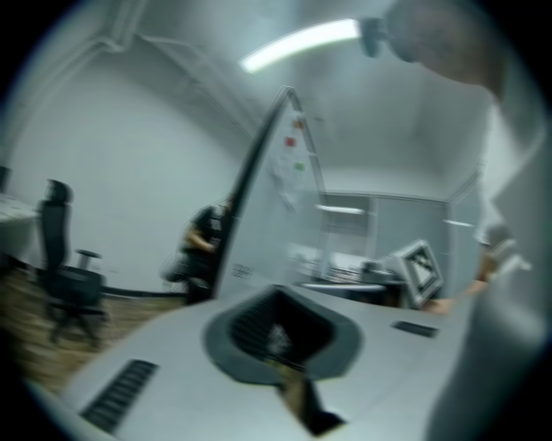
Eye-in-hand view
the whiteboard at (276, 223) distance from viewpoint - 13.8 inches
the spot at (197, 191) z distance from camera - 74.1 inches
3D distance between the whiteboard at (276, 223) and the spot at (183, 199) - 77.6 inches
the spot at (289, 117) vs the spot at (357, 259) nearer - the spot at (289, 117)
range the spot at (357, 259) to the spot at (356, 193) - 39.6 inches
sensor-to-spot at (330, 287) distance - 5.3 inches
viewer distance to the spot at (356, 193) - 72.6 inches
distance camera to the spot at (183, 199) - 67.2 inches
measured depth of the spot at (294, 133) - 14.9 inches
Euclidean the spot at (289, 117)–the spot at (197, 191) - 79.4 inches
